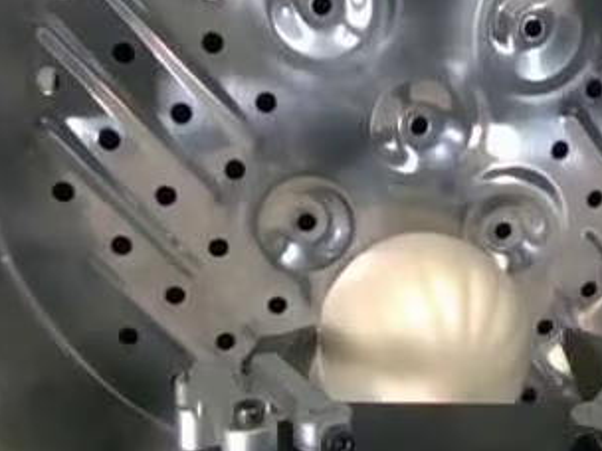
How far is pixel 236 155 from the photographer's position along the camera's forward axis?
217mm

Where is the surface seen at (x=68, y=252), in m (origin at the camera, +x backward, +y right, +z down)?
(-0.219, -0.071, 0.008)

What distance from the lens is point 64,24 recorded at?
20.3cm

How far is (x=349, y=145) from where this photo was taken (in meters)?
0.22

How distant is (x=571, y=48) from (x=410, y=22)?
0.06m

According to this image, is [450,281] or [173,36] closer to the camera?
[173,36]

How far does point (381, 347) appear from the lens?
22.9cm

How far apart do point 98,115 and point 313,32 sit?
0.234 ft

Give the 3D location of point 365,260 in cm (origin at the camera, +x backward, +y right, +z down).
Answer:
(-22.0, 2.2, 1.2)

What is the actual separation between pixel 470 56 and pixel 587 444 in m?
0.13

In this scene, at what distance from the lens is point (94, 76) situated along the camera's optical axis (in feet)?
0.68

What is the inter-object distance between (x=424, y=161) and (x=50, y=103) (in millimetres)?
119

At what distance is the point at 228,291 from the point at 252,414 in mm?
86

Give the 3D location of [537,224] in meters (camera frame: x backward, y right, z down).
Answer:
(-0.227, 0.087, 0.000)

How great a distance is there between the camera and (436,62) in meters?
0.21

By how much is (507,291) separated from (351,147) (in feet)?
0.26

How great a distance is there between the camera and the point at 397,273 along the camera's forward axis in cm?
23.3

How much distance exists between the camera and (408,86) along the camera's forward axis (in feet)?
0.69

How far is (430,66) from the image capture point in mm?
210
